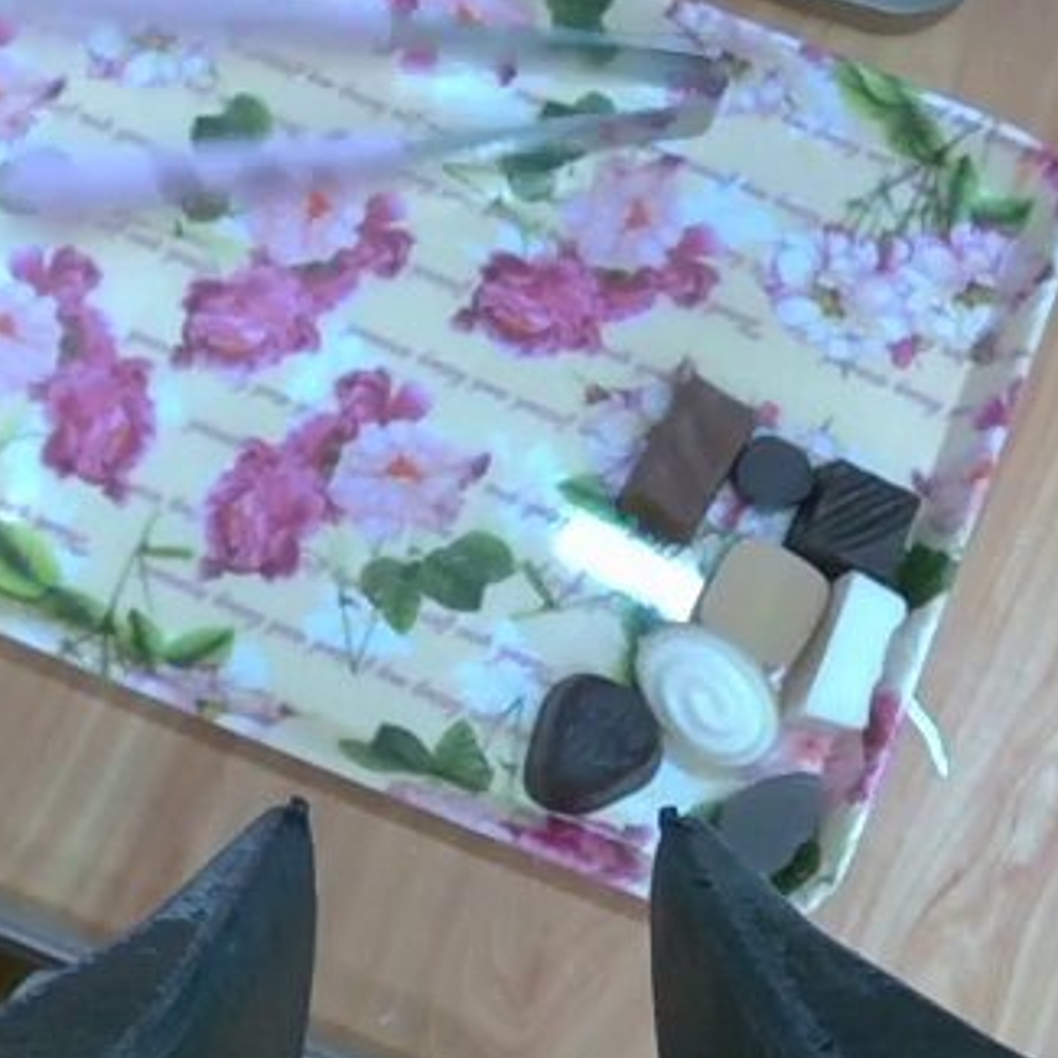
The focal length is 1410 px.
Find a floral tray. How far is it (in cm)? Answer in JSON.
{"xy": [232, 441], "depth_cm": 34.5}
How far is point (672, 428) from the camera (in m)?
0.339
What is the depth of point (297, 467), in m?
0.344
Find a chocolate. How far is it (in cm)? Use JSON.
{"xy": [597, 727], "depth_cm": 32.1}
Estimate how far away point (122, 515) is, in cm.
34.2
